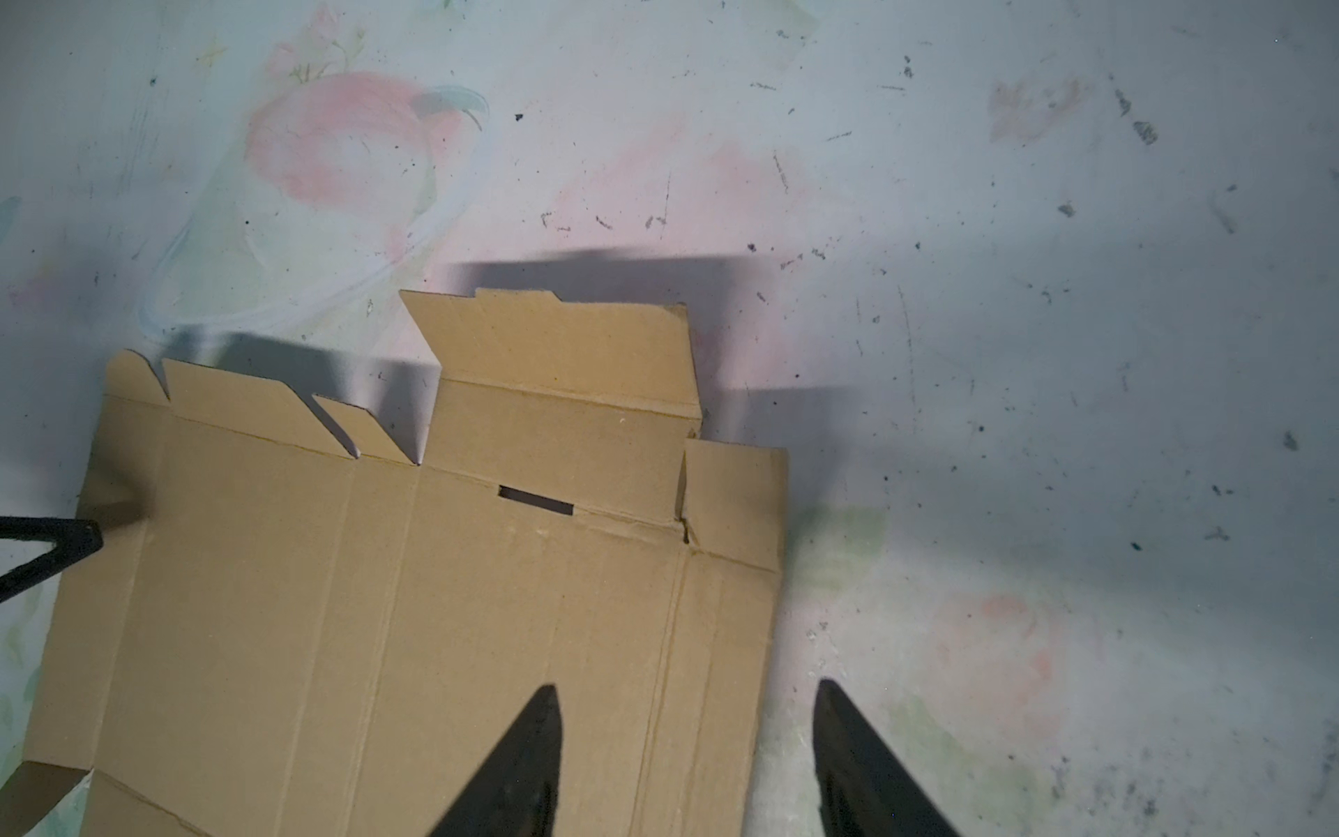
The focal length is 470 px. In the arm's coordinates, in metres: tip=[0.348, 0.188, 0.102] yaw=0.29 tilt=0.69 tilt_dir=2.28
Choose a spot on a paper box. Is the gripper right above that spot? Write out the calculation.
Paper box: pixel (406, 594)
Where the gripper would land: (749, 618)
Gap right in the picture ≈ -0.158 m
Gap up in the picture ≈ 0.001 m
Picture right, in the arm's axes = (cos(yaw), sin(yaw)) = (cos(0.29), sin(0.29)) = (0.958, 0.286)
Picture up, in the arm's axes = (-sin(yaw), cos(yaw)) = (-0.286, 0.958)
Move = gap right × picture right + gap up × picture up = -0.158 × (0.958, 0.286) + 0.001 × (-0.286, 0.958) = (-0.152, -0.044) m
New position = tip + move = (0.348, 0.188) + (-0.152, -0.044) = (0.196, 0.144) m
Length of the move = √((-0.152)² + (-0.044)²) = 0.158 m
Lined up (within 0.02 m)? 0.158 ≥ 0.02, so no
